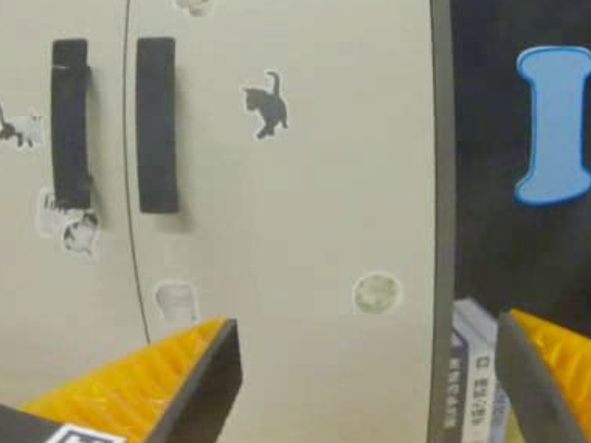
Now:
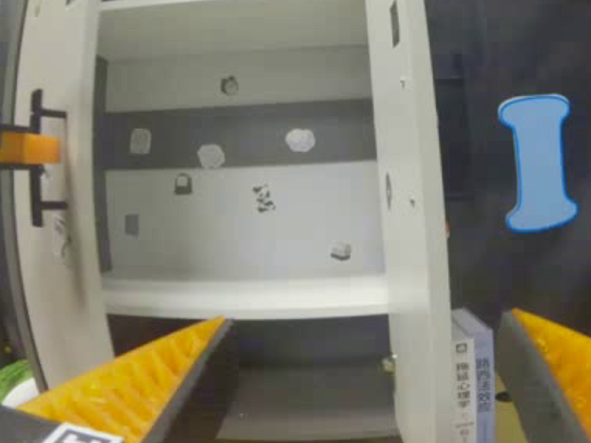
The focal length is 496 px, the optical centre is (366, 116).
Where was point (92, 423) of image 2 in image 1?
on the gripper
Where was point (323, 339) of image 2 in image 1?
hidden
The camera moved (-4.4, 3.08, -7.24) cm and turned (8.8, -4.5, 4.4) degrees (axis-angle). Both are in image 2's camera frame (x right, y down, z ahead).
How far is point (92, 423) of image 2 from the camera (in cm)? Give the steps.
Match in image 1: it moves with the camera, so can't triangulate
Depth by eye ≈ 7.8 cm
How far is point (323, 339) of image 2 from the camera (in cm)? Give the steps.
Match in image 1: hidden, so can't triangulate
Depth by eye ≈ 84.9 cm
